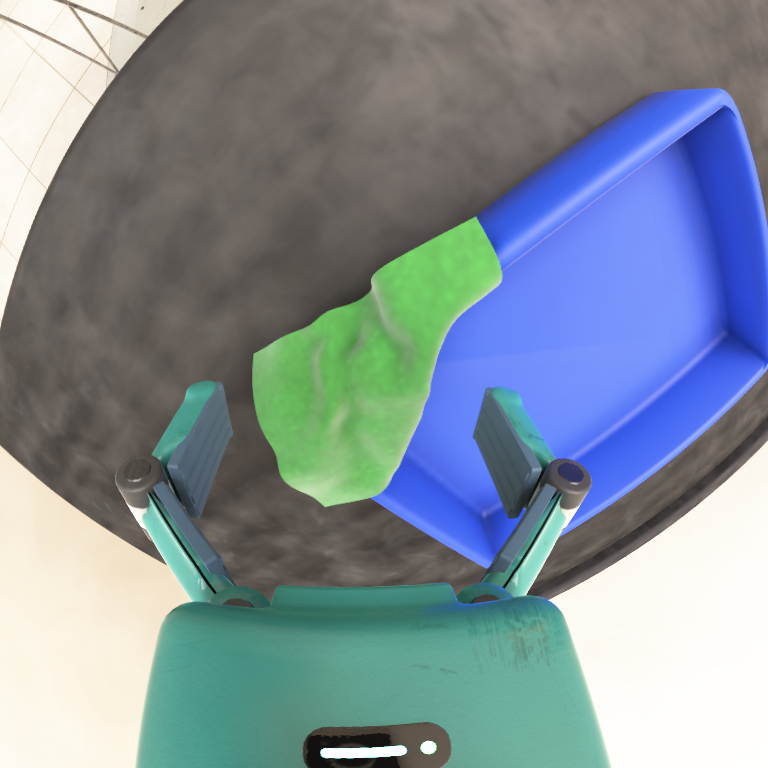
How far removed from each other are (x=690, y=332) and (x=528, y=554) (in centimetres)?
26.6

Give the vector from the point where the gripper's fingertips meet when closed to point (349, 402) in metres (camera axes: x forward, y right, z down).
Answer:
(0.021, -0.004, -0.002)

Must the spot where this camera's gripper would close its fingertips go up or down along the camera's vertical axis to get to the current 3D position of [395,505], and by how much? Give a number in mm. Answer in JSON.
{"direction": "down", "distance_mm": 60}

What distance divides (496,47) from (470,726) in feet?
0.785

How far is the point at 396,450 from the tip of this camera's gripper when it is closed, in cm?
4.6

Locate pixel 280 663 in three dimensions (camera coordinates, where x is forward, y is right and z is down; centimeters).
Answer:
(4.0, -1.5, 4.0)

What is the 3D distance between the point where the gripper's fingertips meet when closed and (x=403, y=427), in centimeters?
3.4

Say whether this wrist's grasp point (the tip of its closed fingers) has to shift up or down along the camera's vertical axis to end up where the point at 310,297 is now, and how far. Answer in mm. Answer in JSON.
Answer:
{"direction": "up", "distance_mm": 57}

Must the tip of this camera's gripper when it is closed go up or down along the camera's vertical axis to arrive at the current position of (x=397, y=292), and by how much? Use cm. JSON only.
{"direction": "up", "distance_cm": 4.2}

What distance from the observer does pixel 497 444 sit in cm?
12.1

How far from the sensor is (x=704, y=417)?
0.202 metres

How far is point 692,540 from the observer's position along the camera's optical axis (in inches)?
29.94

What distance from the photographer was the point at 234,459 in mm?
254

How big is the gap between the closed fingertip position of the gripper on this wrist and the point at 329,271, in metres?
0.088

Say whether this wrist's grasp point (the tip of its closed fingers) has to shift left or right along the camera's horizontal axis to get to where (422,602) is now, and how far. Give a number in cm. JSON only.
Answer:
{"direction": "right", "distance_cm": 1.8}

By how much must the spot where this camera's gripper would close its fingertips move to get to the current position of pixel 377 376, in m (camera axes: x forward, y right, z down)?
(0.010, 0.008, -0.013)

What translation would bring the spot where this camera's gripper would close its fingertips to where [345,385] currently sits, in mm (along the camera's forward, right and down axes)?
(16, -5, -9)

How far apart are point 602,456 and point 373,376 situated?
0.219 metres

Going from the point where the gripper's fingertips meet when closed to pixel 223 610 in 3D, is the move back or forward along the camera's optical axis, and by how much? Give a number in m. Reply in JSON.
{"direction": "back", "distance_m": 0.089}

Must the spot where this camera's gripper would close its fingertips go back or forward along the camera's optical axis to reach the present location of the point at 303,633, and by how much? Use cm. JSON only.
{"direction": "back", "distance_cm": 9.1}
